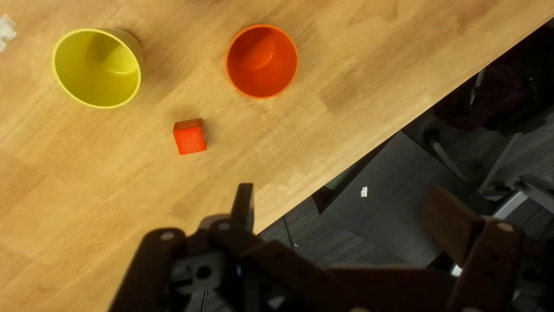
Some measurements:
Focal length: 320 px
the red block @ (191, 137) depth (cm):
42
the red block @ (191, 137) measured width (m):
0.04
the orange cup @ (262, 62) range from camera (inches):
16
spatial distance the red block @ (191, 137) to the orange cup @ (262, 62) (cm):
13
